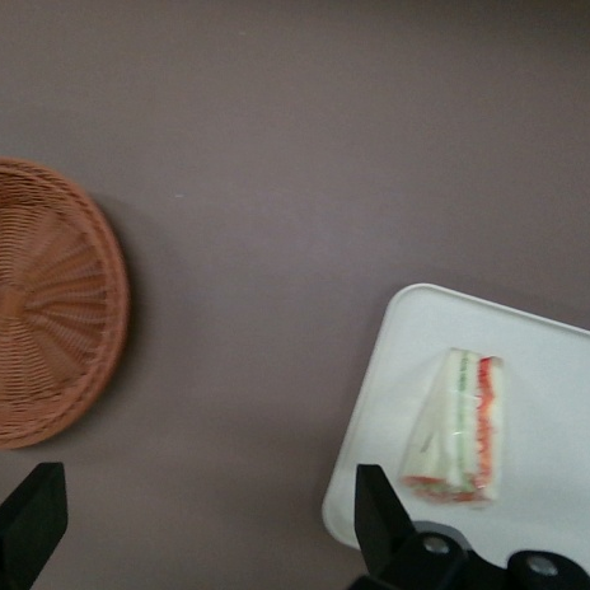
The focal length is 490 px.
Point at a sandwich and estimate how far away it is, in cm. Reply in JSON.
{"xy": [460, 426], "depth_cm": 45.3}
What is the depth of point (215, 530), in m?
0.506
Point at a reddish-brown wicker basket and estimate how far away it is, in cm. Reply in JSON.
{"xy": [0, 301], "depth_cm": 53.8}
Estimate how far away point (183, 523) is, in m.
0.511
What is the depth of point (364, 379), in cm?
48.4
